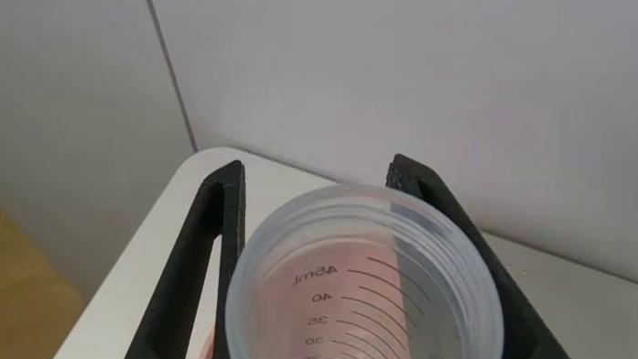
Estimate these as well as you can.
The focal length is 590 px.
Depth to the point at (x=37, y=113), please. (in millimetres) 493 mm
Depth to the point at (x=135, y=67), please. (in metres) 0.372 m
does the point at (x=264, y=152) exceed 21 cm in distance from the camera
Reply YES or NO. YES
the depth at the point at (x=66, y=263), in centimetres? 92.1 cm
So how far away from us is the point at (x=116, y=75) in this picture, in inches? 15.3 in
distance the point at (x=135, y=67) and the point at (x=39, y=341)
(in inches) 37.5 in
